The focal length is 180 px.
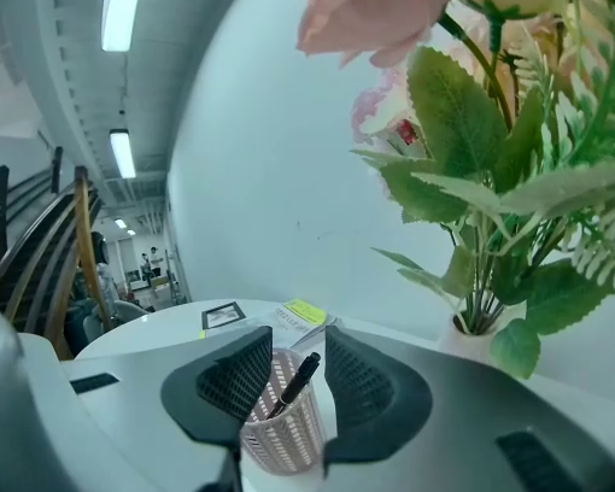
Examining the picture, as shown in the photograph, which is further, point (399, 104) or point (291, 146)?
point (291, 146)

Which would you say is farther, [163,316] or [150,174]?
[150,174]

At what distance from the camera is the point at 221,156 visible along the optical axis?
70.1 centimetres

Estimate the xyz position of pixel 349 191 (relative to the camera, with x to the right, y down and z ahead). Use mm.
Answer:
(77, -100, 322)

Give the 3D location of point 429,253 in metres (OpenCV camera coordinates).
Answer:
(0.182, 0.013, 0.247)

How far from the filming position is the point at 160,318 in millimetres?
535

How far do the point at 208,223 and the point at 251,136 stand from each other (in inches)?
27.43

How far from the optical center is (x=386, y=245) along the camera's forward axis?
295 millimetres

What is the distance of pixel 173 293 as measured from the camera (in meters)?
3.449

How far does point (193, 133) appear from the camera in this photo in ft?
3.266

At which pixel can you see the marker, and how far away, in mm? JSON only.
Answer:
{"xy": [296, 382], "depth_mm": 106}

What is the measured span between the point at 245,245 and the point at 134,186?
3.851 meters

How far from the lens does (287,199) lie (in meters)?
0.447

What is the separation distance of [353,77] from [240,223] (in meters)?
0.586

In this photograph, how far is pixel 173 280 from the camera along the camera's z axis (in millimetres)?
3517

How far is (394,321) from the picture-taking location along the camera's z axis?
0.307m

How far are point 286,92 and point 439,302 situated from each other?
54.4 cm

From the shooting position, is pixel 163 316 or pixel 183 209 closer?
pixel 163 316
